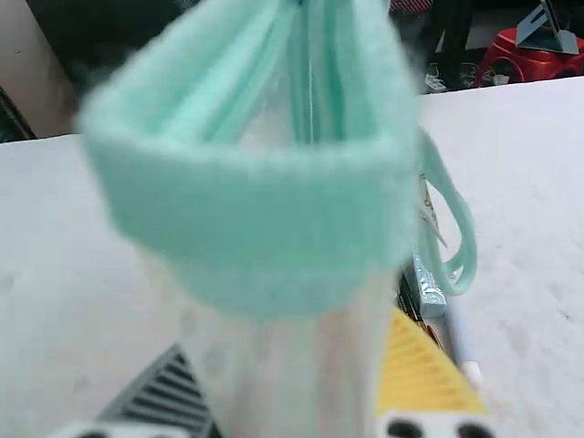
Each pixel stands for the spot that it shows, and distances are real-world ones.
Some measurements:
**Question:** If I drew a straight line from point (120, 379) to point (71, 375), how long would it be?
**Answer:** 1.2 inches

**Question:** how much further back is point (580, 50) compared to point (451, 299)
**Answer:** 40.3 inches

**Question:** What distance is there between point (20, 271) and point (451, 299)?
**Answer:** 12.0 inches

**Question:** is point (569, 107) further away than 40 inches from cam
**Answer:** no

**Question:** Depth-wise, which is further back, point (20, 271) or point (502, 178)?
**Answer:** point (502, 178)

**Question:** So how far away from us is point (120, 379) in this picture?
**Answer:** 9.4 inches

